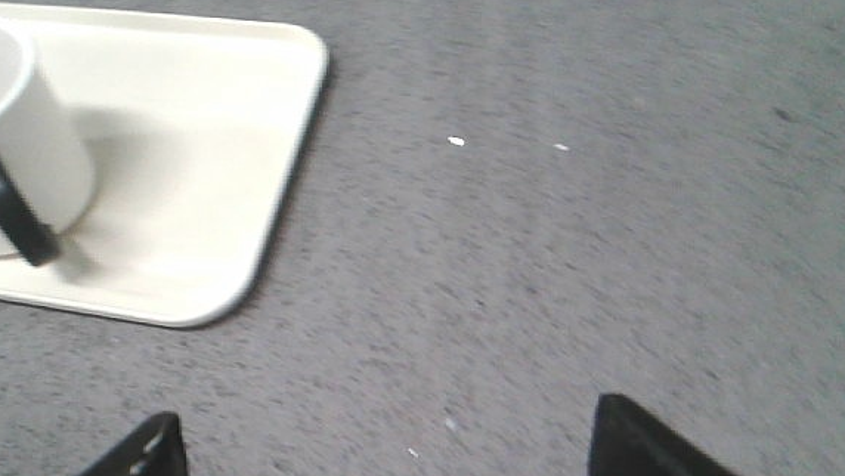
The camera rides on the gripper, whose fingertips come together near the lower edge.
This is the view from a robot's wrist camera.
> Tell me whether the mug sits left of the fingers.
yes
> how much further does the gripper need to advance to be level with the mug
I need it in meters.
approximately 0.218 m
